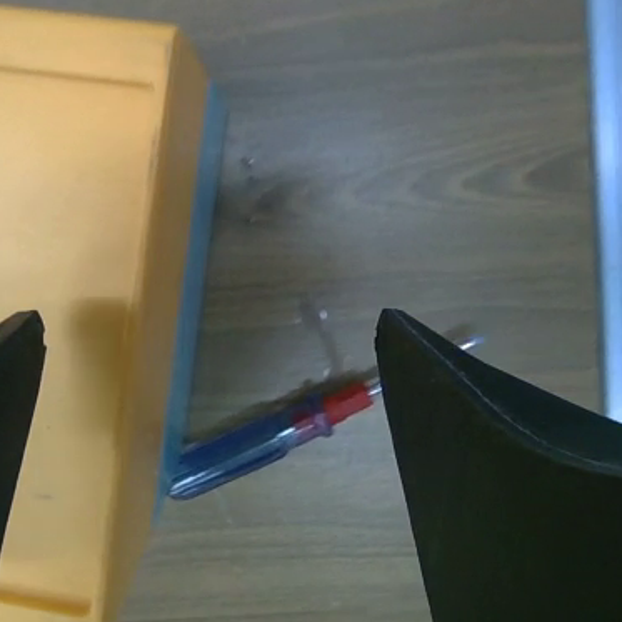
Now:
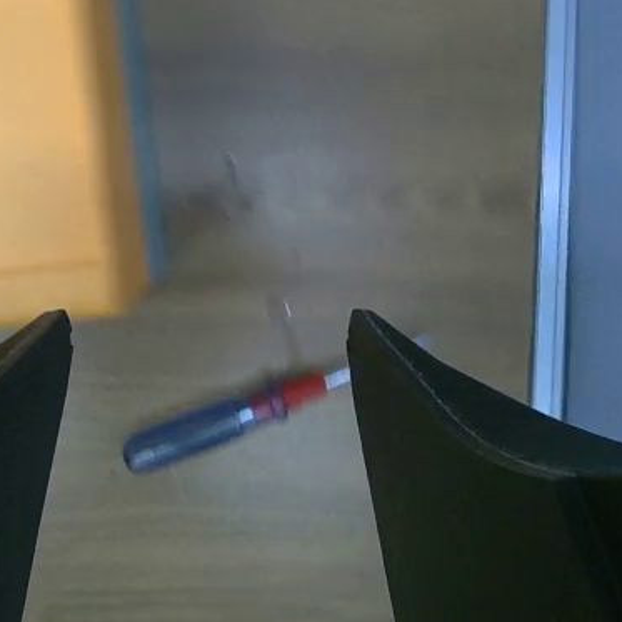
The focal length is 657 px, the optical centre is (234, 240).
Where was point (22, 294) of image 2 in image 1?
out of view
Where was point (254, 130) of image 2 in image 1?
[269, 127]
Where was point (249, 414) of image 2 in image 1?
[290, 429]
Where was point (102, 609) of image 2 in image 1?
out of view
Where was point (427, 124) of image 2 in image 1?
[459, 100]
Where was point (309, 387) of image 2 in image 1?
[352, 396]
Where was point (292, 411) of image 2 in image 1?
[337, 422]
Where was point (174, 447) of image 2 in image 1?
[215, 470]
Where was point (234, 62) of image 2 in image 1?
[241, 56]
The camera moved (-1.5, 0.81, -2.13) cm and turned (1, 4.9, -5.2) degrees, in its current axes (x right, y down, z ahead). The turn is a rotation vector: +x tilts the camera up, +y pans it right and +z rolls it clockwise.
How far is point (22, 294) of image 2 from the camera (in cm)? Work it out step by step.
In image 1: out of view, so can't triangulate
Depth ≈ 18.0 cm
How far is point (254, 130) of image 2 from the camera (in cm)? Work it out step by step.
In image 1: (269, 127)
Lens distortion: small
With the camera's turn undone = (269, 127) rotated by (-1, -4.9, 5.2) degrees = (222, 140)
Parallax in x = 222 - 254 = -32 px
Pixels from centre = 222 - 234 = -12 px
Depth = (focal length · move right - pixels from centre · move ahead) / parallax = (657 · (-1.5) - (-12) · (-2.13)) / (-32) = (-985.5 - 25.56) / (-32) = -1011.06 / (-32) = 31.6 cm
